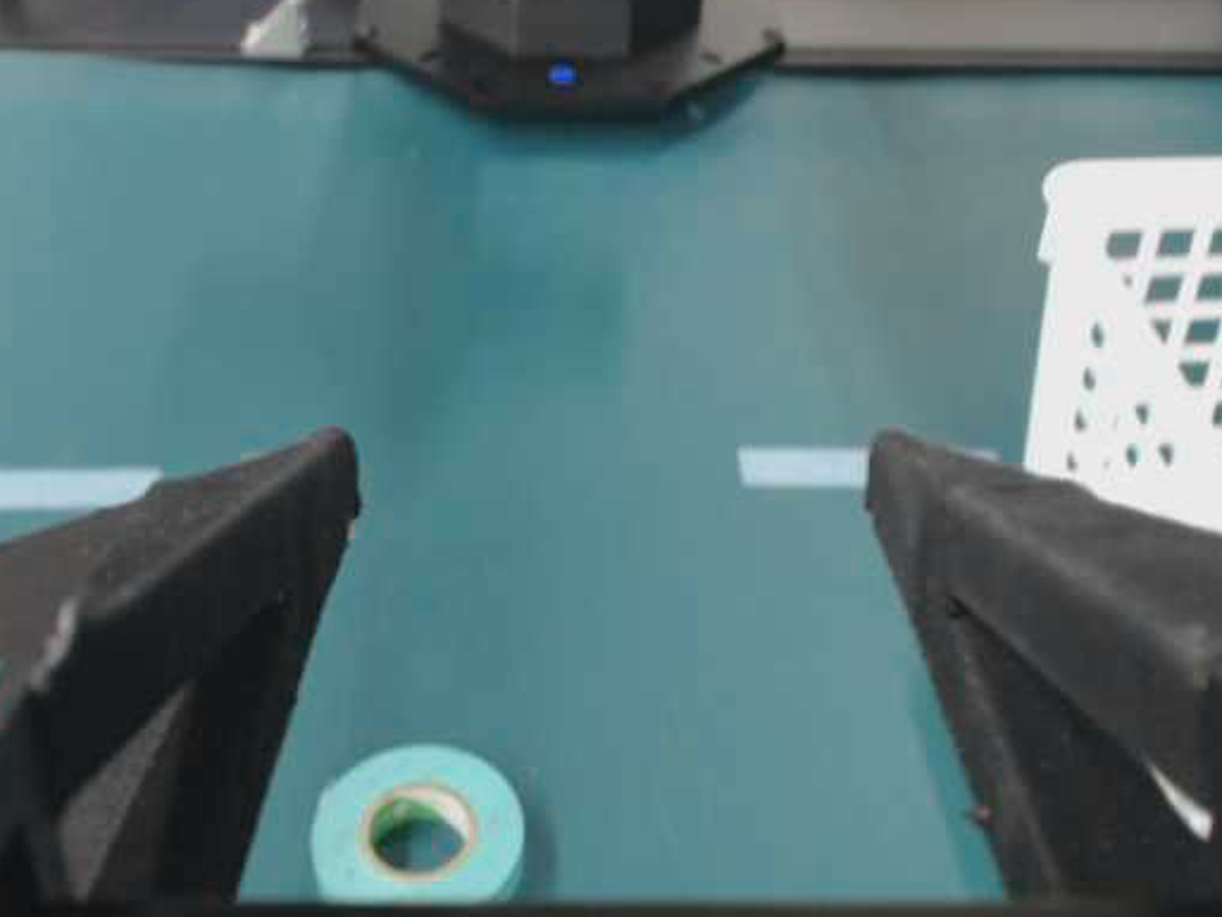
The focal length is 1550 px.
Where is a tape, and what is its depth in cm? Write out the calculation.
Pixel: (406, 784)
Opposite edges: (315, 824), (522, 824)
Size in pixels = 522 − 315 = 207 px
Physical size ≈ 5.2 cm
Distance = focal length × physical size ÷ size in pixels = 1550 × 5.2 ÷ 207 = 38.9 cm
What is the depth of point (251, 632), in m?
0.132
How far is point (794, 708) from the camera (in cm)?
43.8
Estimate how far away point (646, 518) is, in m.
0.498
